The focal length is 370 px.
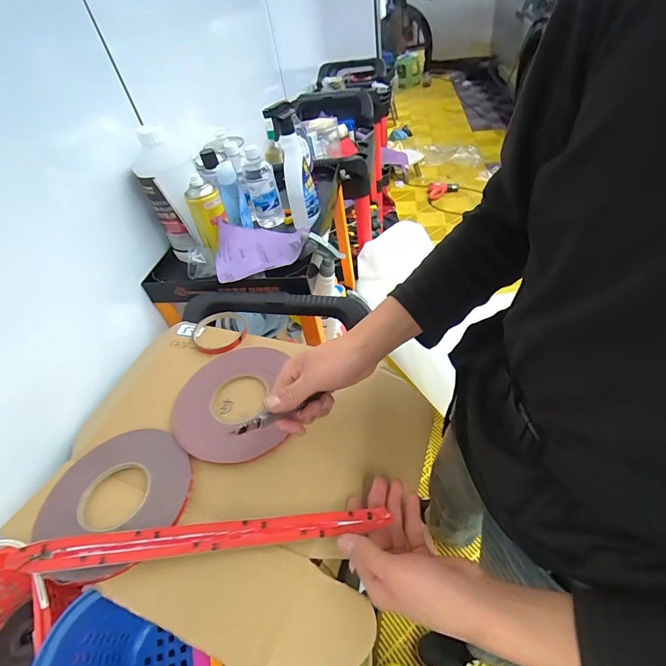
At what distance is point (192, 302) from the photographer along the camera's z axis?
2.338 feet

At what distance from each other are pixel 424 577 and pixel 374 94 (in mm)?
1768

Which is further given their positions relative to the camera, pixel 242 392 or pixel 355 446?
pixel 242 392

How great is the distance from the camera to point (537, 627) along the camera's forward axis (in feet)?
0.892

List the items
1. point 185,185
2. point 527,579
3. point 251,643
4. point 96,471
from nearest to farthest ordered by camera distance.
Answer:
point 251,643 → point 527,579 → point 96,471 → point 185,185

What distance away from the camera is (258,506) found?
41.6cm

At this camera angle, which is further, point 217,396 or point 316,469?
point 217,396

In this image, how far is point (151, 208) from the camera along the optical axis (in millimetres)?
739

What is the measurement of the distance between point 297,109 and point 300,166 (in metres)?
0.942

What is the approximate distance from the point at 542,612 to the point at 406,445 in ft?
0.660

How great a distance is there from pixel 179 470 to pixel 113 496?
0.270ft

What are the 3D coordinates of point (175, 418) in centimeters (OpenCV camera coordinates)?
(-20.5, 11.2, 48.1)

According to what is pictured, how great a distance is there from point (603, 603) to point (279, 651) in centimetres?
26.6

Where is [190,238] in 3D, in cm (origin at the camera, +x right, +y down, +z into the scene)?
(-29.6, -19.8, 76.8)

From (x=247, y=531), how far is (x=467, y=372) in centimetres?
29.4

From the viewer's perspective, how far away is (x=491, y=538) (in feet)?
1.518

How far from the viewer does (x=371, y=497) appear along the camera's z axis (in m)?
0.382

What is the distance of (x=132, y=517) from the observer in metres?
0.410

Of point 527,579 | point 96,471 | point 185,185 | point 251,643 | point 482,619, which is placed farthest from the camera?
point 185,185

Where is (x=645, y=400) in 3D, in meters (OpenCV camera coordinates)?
(0.178, 0.039, 0.210)

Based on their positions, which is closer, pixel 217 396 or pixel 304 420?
pixel 304 420

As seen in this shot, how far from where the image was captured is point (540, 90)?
27.8cm

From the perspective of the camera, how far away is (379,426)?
463mm
